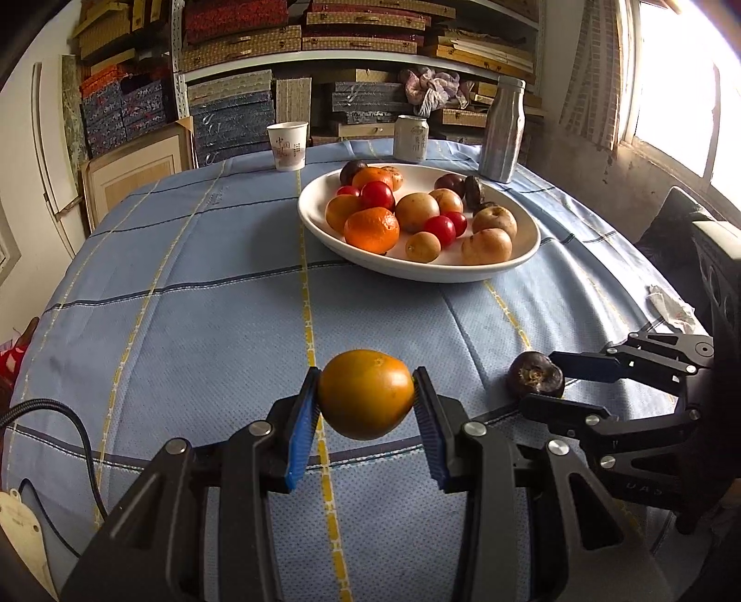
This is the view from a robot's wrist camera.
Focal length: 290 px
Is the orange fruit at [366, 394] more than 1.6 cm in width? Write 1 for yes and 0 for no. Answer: 1
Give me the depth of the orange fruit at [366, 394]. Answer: The distance between the lens and the orange fruit at [366, 394] is 9.4 cm.
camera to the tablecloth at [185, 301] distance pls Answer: The distance between the lens and the tablecloth at [185, 301] is 20.9 cm.
